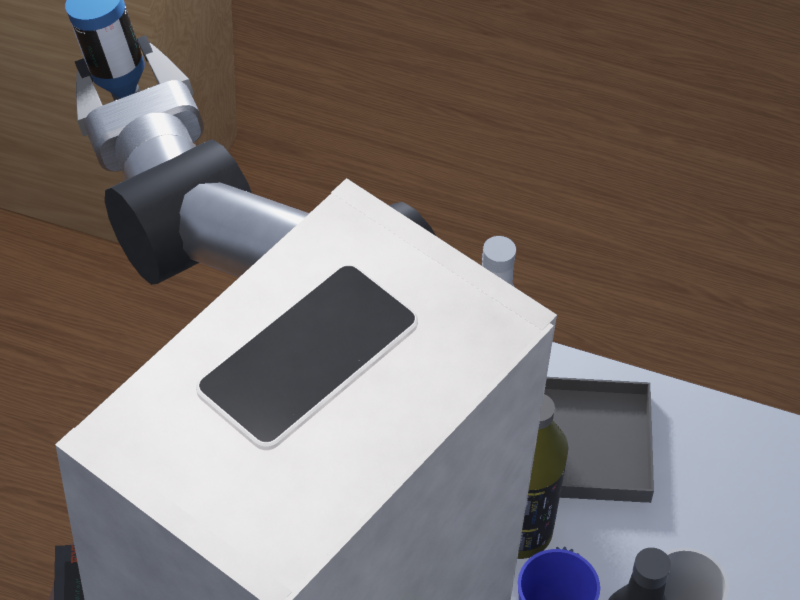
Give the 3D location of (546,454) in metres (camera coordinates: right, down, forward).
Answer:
(0.131, 0.138, 1.826)

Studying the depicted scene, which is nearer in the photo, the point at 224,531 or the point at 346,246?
the point at 224,531

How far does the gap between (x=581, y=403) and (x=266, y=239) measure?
0.407m

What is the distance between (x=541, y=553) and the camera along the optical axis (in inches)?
72.62

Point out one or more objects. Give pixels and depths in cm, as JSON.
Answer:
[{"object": "tray", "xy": [605, 438], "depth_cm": 203.4}, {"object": "bottle", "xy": [107, 44], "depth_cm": 209.2}]

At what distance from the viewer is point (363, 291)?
141.5cm

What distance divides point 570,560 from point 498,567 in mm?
221

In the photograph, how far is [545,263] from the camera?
335.1 centimetres

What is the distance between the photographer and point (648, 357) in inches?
127.77

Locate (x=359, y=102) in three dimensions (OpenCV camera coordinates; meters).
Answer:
(-0.070, -0.342, 3.547)

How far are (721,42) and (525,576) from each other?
2004 mm

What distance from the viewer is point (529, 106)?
3.555 meters

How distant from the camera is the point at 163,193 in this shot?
1906 mm

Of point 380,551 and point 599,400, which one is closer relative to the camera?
point 380,551

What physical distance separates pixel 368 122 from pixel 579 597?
5.766 ft

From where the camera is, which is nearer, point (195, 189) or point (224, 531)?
point (224, 531)

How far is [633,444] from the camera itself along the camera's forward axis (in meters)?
2.031

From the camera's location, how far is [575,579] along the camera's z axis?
1866mm
